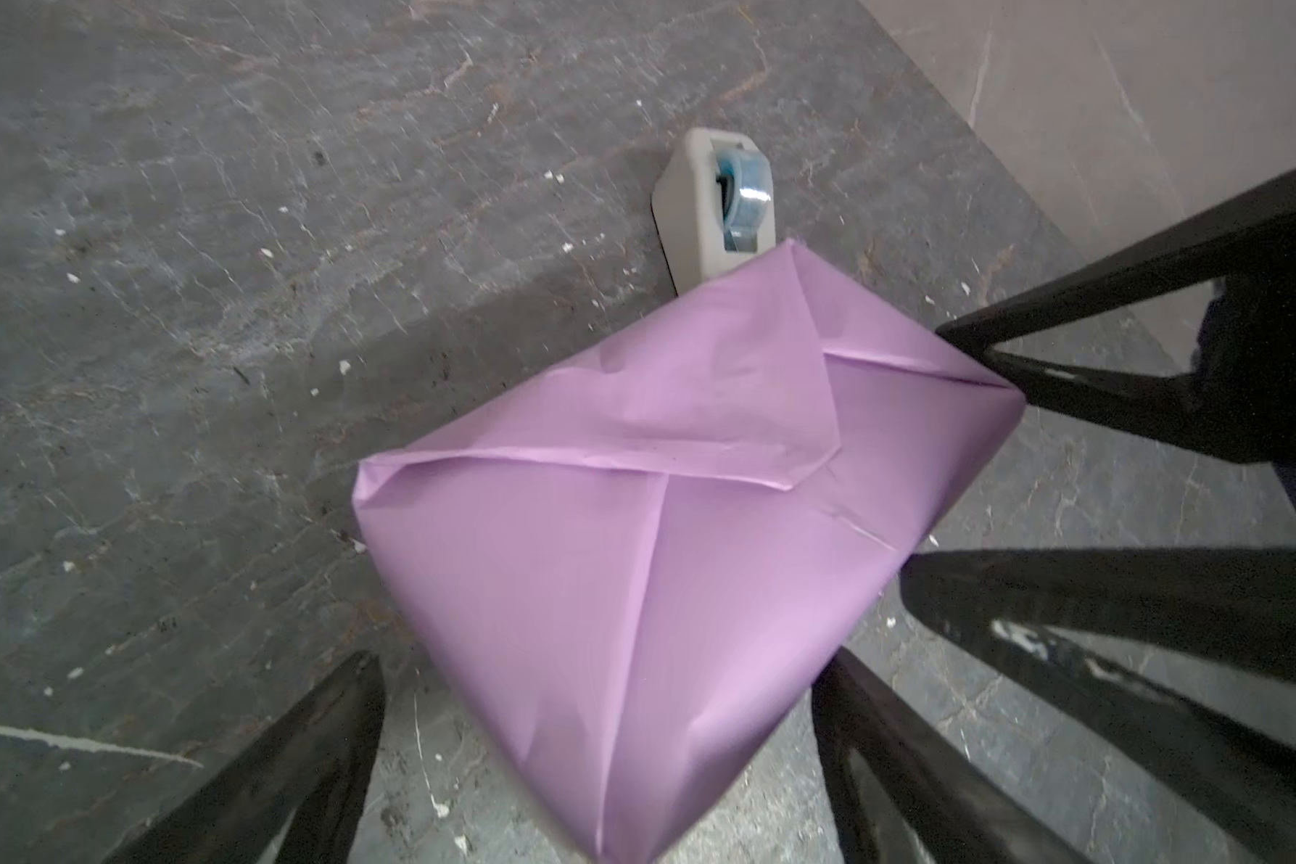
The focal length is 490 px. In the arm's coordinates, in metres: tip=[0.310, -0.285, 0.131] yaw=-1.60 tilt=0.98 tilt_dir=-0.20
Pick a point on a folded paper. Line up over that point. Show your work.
Folded paper: at (655, 535)
Where the gripper would land: (594, 686)
Error right in the picture ~ 0.005 m
Error up in the picture ~ 0.021 m
Picture right, in the arm's axes = (cos(yaw), sin(yaw)) = (cos(-1.60), sin(-1.60)) = (-0.029, -1.000)
Picture up, in the arm's axes = (-sin(yaw), cos(yaw)) = (1.000, -0.029)
Move = error right * picture right + error up * picture up = 0.005 * (-0.029, -1.000) + 0.021 * (1.000, -0.029) = (0.021, -0.006) m
Goal = tip + move = (0.310, -0.285) + (0.021, -0.006) = (0.331, -0.291) m
Length of the move = sqrt(0.021**2 + (-0.006)**2) = 0.022 m
Lined up to begin with (within 0.02 m)? 0.022 >= 0.02, so no
